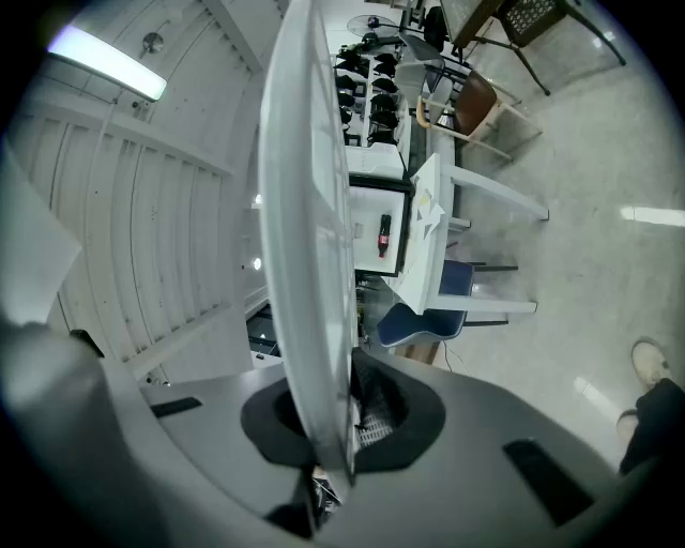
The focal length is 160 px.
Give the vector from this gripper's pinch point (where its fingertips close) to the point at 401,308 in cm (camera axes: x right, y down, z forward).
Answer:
(38.3, 18.5, 93.2)

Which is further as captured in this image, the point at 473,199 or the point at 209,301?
the point at 209,301

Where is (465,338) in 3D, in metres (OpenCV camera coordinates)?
(1.022, 0.562, 1.150)

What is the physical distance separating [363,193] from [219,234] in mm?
2121

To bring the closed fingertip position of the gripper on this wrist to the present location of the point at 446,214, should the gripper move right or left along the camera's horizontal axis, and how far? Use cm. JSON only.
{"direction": "right", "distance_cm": 35.0}

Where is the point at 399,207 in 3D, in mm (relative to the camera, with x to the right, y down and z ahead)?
(253, -310, 708)

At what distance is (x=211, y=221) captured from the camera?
170.6cm

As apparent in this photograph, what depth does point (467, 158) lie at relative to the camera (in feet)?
3.386

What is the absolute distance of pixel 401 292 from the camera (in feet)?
2.401

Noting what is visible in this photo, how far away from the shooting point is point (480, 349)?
95.8 centimetres

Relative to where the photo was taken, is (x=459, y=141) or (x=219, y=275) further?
(x=219, y=275)

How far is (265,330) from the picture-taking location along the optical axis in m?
4.727

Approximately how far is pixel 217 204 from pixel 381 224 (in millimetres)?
2211

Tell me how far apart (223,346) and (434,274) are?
284.9 cm

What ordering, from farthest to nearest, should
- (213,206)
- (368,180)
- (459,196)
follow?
1. (213,206)
2. (459,196)
3. (368,180)

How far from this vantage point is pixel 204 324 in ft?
5.286

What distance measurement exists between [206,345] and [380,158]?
9.112 feet

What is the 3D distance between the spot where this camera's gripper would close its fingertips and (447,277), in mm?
816

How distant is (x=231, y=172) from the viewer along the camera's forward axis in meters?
1.690

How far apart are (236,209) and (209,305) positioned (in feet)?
4.678

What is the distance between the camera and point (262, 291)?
5.508 m

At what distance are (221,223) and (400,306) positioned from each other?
7.821ft

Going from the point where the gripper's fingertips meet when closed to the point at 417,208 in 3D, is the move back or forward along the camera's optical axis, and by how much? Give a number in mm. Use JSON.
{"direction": "forward", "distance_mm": 506}

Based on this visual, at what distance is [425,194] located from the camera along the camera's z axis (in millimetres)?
542

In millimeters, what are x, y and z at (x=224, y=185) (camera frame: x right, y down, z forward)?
(-1646, -1188, 1737)

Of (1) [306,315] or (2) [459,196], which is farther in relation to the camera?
(2) [459,196]

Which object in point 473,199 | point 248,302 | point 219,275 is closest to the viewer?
point 473,199
